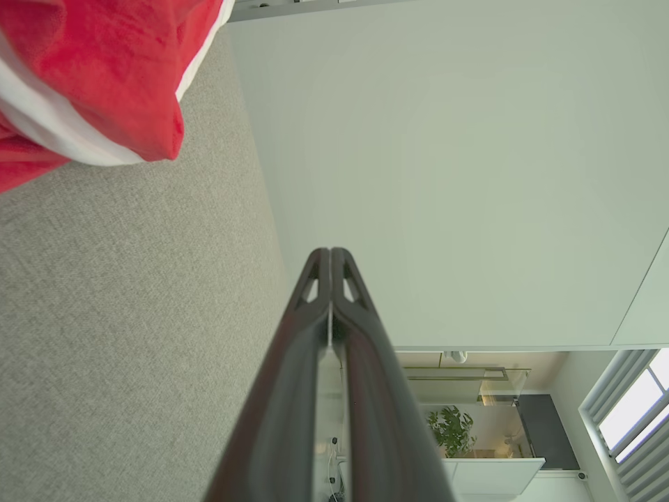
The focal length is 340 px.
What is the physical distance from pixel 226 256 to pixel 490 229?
2.303 ft

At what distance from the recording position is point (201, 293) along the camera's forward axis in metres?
0.242

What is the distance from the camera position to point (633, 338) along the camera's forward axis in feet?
3.329

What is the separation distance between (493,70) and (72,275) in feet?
2.300

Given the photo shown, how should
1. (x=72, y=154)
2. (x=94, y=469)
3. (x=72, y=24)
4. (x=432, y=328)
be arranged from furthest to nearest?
(x=432, y=328) → (x=94, y=469) → (x=72, y=154) → (x=72, y=24)

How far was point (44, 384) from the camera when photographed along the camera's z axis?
0.132 metres

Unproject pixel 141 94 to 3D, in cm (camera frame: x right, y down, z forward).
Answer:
(-6.4, -5.2, 10.8)

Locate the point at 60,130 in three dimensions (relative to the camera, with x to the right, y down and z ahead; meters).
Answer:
(-0.085, -0.038, 0.099)

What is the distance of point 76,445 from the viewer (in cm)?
14.8

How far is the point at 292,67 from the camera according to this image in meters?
0.617

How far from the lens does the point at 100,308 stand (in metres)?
0.156

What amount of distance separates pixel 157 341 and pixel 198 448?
0.342 ft

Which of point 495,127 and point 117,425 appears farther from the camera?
point 495,127

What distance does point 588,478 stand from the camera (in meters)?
3.288

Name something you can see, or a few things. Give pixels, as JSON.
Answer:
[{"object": "potted plant", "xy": [451, 428]}]

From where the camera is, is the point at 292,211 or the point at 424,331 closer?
the point at 292,211

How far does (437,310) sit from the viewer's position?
98.6 centimetres

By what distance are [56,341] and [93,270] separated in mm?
33
